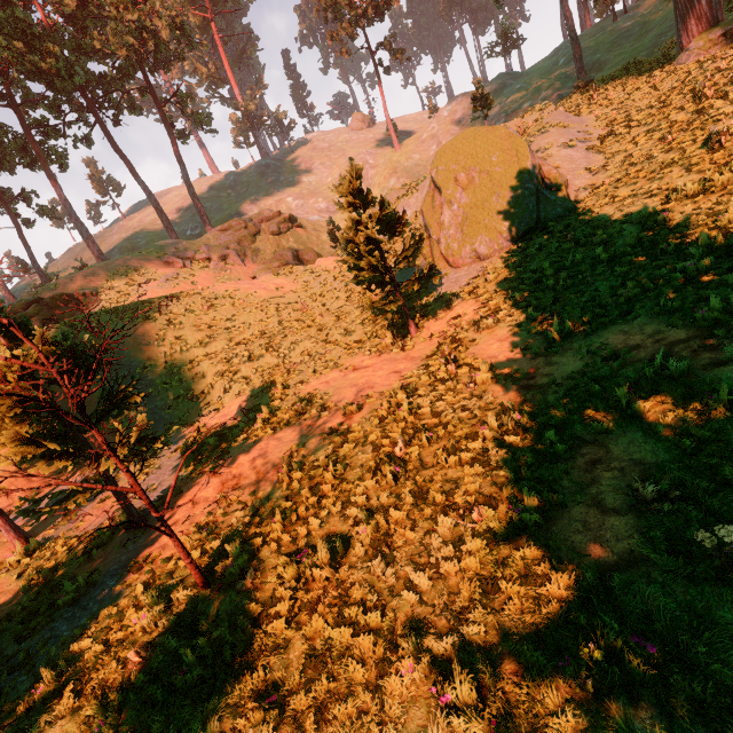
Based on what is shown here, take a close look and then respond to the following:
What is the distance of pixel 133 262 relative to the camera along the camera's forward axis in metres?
31.3

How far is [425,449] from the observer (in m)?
7.55

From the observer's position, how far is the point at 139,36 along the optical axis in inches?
1454

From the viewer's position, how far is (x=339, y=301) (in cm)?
1942

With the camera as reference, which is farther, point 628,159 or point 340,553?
point 628,159

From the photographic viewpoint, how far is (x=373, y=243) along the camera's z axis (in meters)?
12.2

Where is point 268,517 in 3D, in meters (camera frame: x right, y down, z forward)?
(-1.93, 2.96, 7.21)

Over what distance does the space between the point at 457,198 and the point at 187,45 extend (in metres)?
43.8

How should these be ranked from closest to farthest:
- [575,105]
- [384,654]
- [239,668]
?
1. [384,654]
2. [239,668]
3. [575,105]

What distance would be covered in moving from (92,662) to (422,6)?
11029 centimetres

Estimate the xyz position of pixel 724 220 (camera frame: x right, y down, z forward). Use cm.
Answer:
(858, -350, 879)

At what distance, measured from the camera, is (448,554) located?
5.12m

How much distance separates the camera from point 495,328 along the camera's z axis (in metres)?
11.2

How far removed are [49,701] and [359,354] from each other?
11574mm

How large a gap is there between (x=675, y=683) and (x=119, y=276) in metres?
36.5

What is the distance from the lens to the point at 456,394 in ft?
29.4

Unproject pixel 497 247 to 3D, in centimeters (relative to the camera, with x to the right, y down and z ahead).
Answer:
(510, -461, 1425)

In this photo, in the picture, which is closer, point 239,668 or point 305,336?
point 239,668

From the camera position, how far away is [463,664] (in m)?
3.87

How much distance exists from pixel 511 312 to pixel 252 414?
31.6 ft

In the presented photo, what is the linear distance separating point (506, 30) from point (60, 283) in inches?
2576

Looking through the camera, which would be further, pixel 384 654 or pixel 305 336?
pixel 305 336

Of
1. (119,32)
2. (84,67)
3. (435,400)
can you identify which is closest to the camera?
(435,400)
